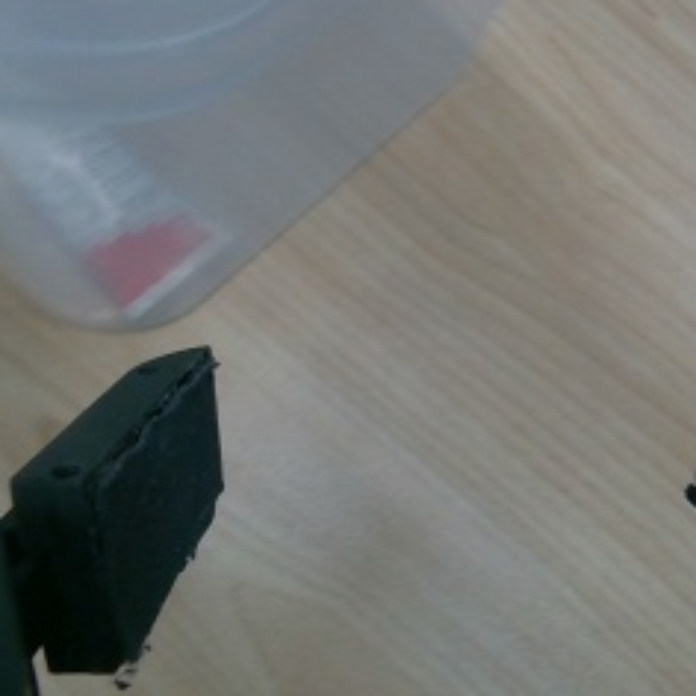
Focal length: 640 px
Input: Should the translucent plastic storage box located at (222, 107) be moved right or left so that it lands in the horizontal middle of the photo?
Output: right
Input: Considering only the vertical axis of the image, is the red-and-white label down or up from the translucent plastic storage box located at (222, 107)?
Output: down
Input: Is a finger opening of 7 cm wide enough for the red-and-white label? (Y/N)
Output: Y
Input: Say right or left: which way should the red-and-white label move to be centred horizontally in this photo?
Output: right
